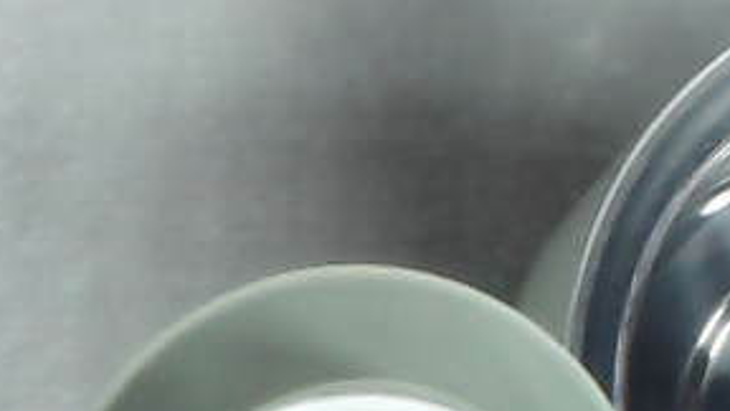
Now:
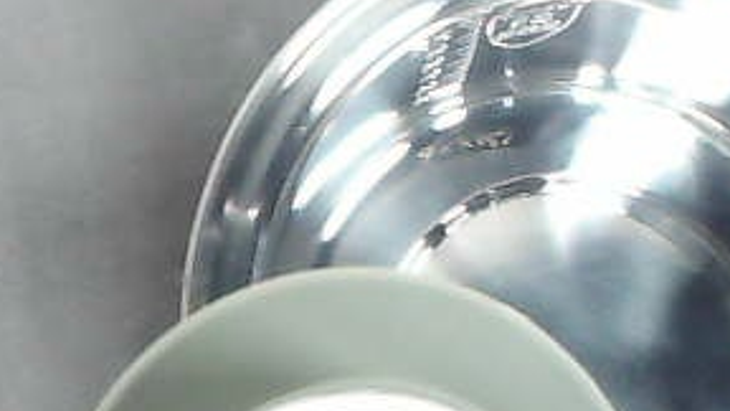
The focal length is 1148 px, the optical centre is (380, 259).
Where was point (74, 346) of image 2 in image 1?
hidden
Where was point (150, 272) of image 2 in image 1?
[451, 251]
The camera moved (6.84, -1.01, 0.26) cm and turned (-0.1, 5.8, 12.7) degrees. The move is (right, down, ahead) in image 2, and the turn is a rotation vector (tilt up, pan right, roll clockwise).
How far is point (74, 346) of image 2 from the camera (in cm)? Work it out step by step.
Match in image 1: hidden, so can't triangulate
Depth by eye ≈ 42.8 cm
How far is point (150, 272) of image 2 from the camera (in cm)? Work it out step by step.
Match in image 1: (451, 251)
Lens distortion: small
Corrected for the turn = (451, 251) rotated by (0.1, -5.8, -12.7) degrees = (332, 246)
Shift in x = 332 − 150 = 182 px
Pixels from centre = 332 − 380 = -48 px
Depth = (focal length × move right − pixels from centre × move ahead) ÷ shift = (1148 × 6.84 − (-48) × 0.26) ÷ 182 = (7852.32 − (-12.48)) ÷ 182 = 7864.8 ÷ 182 = 43.2 cm
